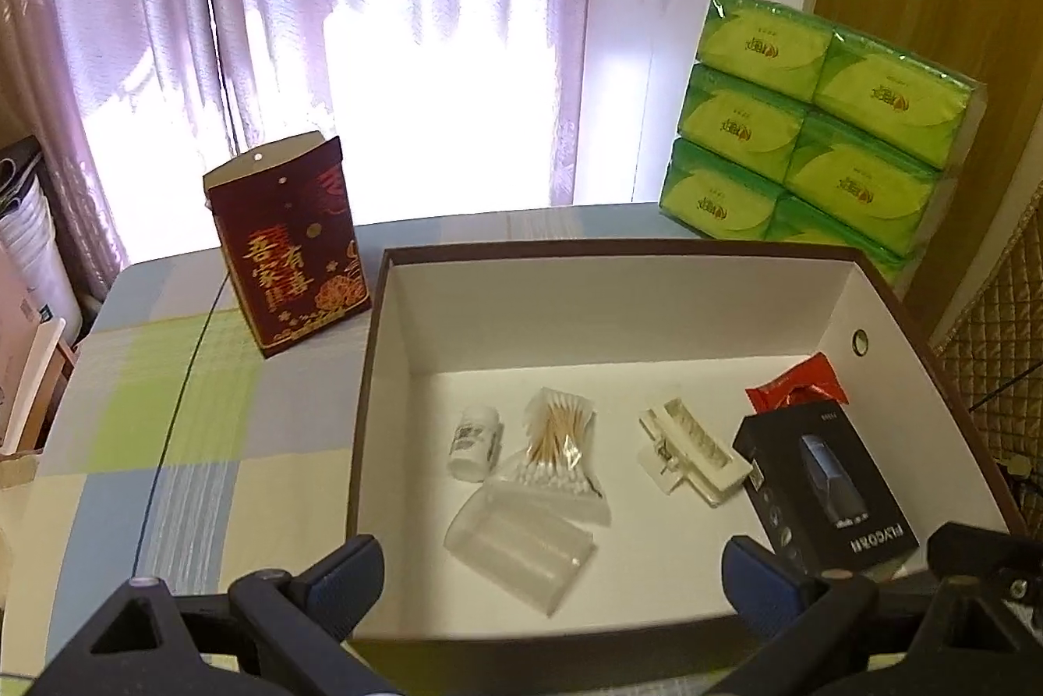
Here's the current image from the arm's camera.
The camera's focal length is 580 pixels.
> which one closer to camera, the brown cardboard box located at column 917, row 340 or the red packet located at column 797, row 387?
the brown cardboard box
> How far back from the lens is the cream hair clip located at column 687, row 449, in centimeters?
37.1 centimeters
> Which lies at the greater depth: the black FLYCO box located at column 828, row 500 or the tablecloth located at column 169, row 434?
the tablecloth
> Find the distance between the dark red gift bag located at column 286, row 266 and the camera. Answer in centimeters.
38.6 centimeters
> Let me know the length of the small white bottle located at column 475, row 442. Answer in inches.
2.0 inches
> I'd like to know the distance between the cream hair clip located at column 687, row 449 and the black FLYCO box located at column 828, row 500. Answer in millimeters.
98 millimeters
